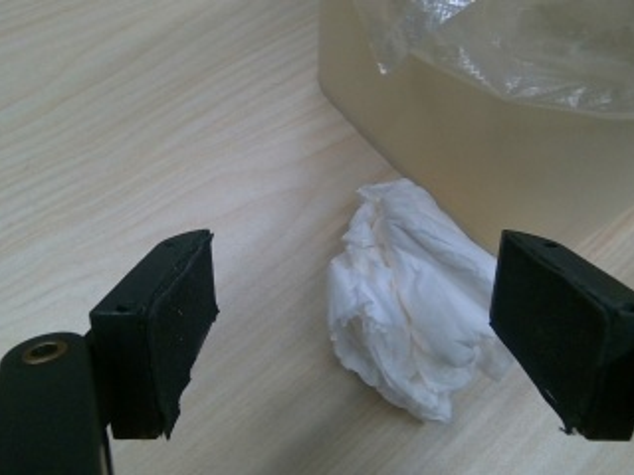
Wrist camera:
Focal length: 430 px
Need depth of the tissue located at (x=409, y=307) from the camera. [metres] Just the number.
0.12

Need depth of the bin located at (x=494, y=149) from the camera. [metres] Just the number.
0.13

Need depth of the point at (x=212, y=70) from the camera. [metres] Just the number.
0.21

